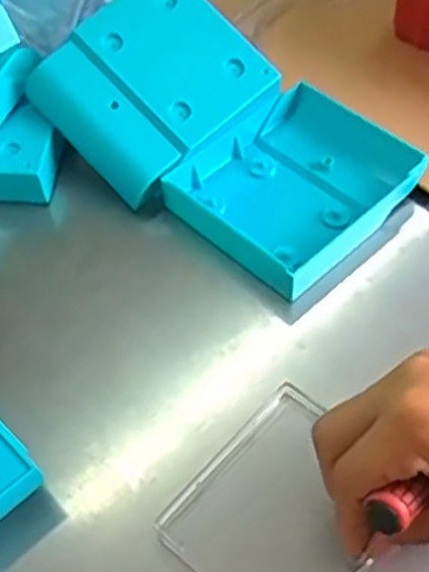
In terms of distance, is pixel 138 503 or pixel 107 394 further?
pixel 107 394

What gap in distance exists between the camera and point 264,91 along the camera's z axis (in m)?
0.453

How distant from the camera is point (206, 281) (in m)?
0.415

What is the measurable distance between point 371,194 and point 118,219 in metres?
0.148

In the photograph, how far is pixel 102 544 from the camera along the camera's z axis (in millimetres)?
322

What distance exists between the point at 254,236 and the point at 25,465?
0.184m

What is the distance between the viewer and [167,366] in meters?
0.379

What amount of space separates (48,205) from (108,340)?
0.364 ft

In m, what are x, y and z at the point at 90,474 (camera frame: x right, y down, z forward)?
(-0.059, 0.090, 0.342)

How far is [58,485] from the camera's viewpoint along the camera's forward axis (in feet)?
1.112

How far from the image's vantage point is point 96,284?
16.29 inches

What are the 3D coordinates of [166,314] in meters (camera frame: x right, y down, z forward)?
(-0.026, 0.016, 0.400)

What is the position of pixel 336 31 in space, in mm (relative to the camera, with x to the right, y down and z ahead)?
(80, -164, 515)

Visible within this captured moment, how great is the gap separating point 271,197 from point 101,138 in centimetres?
10.5

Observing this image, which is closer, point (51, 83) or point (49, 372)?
point (49, 372)

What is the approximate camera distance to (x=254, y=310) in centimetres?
40.0

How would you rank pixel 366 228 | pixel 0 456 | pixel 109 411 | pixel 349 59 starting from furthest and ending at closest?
pixel 349 59, pixel 366 228, pixel 109 411, pixel 0 456

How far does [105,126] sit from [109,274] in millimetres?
88

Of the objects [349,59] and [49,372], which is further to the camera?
[349,59]

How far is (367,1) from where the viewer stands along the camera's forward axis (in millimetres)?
523

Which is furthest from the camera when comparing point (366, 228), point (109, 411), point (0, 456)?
point (366, 228)

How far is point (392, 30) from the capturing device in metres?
0.511

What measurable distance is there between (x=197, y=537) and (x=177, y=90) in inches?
9.99
